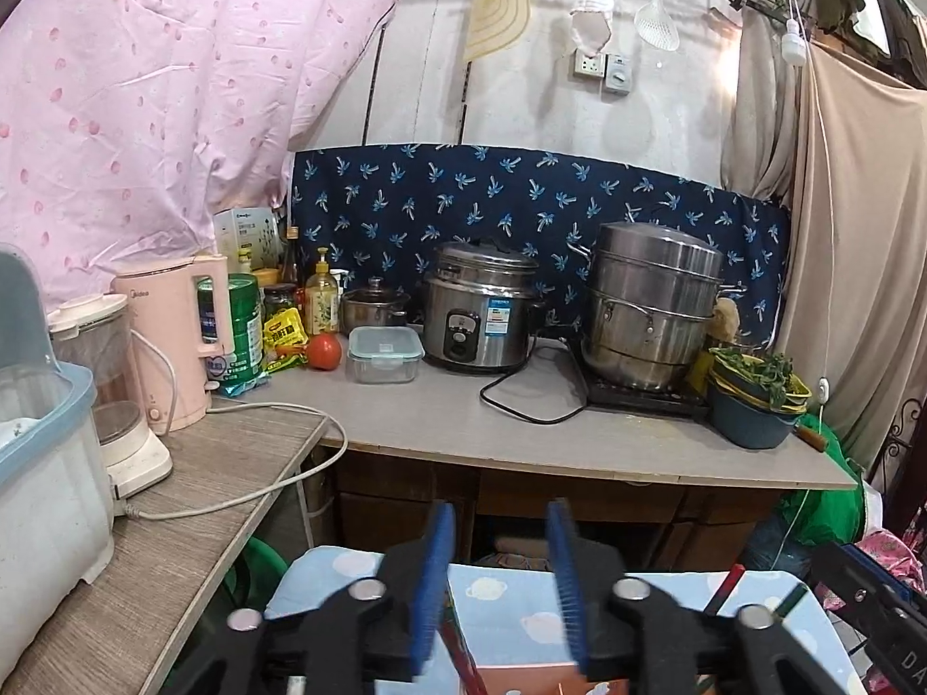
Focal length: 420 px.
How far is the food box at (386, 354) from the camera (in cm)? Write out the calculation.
True size ~ 15.0 cm
Edge pixels: (346, 354), (423, 354)
Apparent size = 423 - 346 = 77 px
Depth = focal length * true size / apparent size = 420 * 15.0 / 77 = 81.8 cm
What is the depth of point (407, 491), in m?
0.781
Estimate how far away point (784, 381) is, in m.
0.664
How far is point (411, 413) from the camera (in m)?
0.706
